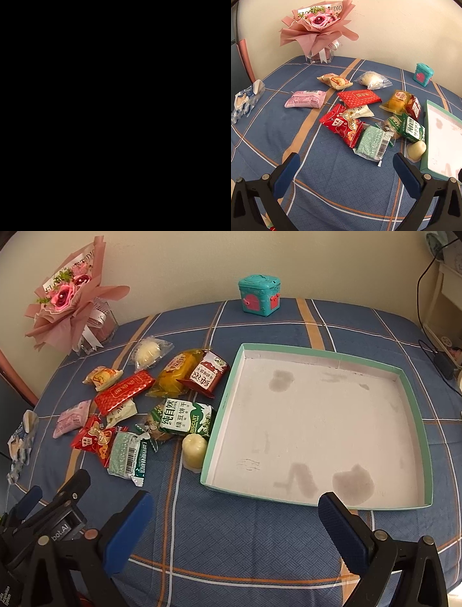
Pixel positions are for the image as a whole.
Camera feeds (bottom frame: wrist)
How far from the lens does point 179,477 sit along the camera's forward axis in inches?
9.23

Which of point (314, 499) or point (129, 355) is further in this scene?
point (129, 355)

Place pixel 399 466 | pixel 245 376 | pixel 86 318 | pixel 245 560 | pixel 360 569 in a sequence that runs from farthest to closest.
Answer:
1. pixel 86 318
2. pixel 245 376
3. pixel 399 466
4. pixel 245 560
5. pixel 360 569

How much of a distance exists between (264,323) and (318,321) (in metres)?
0.122

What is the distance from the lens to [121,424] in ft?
0.981

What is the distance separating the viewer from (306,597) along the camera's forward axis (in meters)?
0.131

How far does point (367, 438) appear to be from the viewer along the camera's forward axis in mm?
220

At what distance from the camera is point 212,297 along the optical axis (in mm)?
515

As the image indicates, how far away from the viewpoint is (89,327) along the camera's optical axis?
0.402m

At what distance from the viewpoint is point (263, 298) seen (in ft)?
1.224

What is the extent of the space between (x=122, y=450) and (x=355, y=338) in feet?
1.522

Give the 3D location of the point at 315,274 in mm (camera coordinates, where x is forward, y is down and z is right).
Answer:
(409, -410, 231)

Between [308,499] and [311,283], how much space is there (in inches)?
21.70

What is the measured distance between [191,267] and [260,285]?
0.252 m

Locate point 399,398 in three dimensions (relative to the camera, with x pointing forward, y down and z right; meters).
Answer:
(0.243, -0.042, 0.283)

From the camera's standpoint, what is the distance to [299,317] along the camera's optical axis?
1.260ft

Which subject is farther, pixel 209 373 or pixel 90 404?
pixel 90 404
